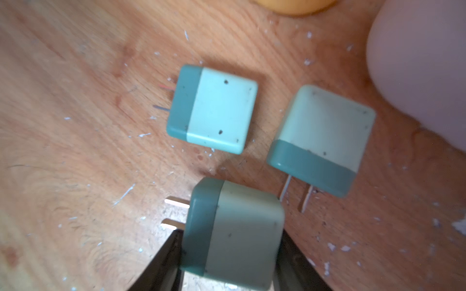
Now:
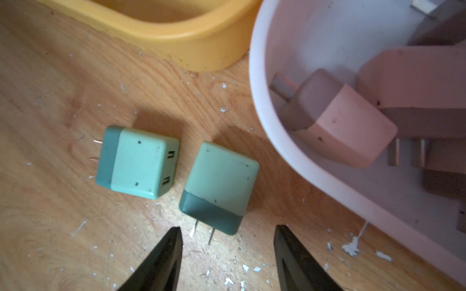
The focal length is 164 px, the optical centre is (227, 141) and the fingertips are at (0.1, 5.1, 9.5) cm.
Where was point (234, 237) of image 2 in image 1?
[319, 209]
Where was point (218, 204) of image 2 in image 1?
[328, 158]
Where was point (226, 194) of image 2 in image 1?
[339, 146]
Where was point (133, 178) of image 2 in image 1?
[216, 125]
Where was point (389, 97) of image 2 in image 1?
out of view
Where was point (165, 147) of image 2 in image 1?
[257, 89]
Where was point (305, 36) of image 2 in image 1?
out of view
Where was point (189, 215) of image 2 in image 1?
[285, 172]
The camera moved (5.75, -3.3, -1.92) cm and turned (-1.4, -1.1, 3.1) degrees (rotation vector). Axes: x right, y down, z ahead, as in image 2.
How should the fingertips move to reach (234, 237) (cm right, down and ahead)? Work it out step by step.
Match in image 1: (319, 209)
Lens distortion: small
With the camera's turn undone = (319, 209) rotated by (1.4, 1.1, -3.1) degrees = (326, 200)
Disparity in x = 326 - 234 = 92 px
Pixels from centre = 326 - 227 = 99 px
Depth = (focal length * move right - pixels from centre * move ahead) / disparity = (164 * 5.75 - 99 * (-1.92)) / 92 = (943 - (-190.08)) / 92 = 1133.08 / 92 = 12.3 cm
Right of the camera ~ 0.5 cm
Down from the camera ~ 6.7 cm
From the fingertips = (right, down, depth) - fingertips = (0.5, 6.7, 12.3) - (0.1, 5.1, 9.5) = (0.4, 1.6, 2.8) cm
If I closed now, would that point be between the fingertips? no
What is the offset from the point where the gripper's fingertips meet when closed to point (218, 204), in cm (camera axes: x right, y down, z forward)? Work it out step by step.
Match in image 1: (328, 158)
Lens distortion: small
With the camera's turn undone = (328, 158) rotated by (1.4, 1.1, -3.1) degrees = (333, 149)
Disparity in x = 333 - 218 = 115 px
Pixels from centre = 333 - 227 = 106 px
Depth = (focal length * move right - pixels from centre * move ahead) / disparity = (164 * 5.75 - 106 * (-1.92)) / 115 = (943 - (-203.52)) / 115 = 1146.52 / 115 = 10.0 cm
Right of the camera ~ -0.6 cm
Down from the camera ~ 3.6 cm
From the fingertips = (right, down, depth) - fingertips = (-0.6, 3.6, 10.0) - (0.1, 5.1, 9.5) = (-0.7, -1.5, 0.5) cm
If I closed now, would that point be between the fingertips? maybe
